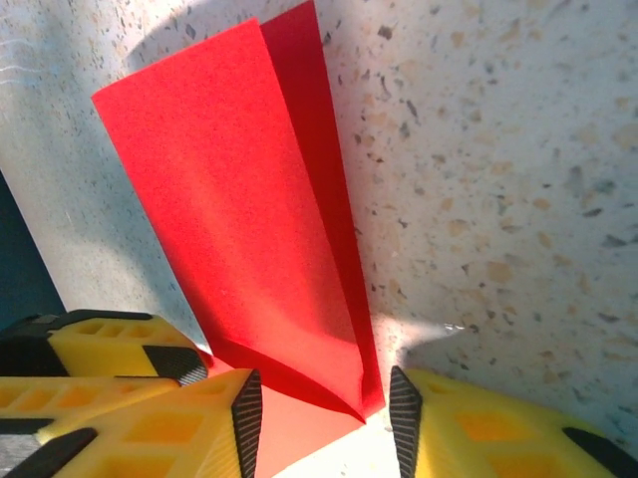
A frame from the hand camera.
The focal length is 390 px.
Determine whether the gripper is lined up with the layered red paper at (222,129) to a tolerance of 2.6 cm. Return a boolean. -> false
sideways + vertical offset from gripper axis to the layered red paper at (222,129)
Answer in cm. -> left 2.7 and up 5.4
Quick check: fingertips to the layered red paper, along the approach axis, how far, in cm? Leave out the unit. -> 3.5
